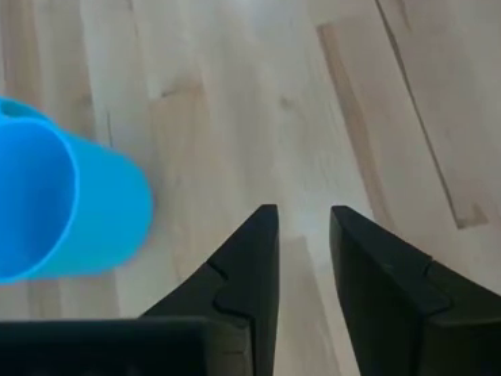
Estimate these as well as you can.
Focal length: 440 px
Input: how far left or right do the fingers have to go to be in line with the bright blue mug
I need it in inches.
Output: 6.3 left
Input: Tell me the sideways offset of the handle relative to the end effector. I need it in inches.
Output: 6.7 left
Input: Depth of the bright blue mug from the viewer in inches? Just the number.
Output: 11.5
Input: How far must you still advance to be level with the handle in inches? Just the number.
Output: 6.1
